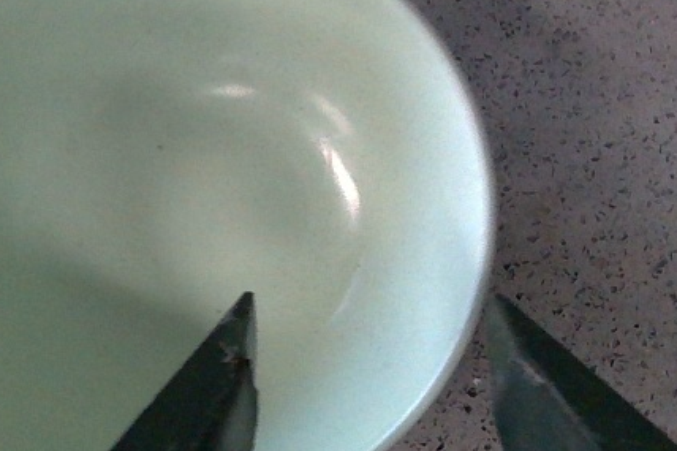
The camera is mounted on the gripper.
Operator: Forward gap along the gripper's axis between gripper tips and the bowl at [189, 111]?
Robot: 10.7 centimetres
Operator: is the gripper right of the bowl
Robot: yes
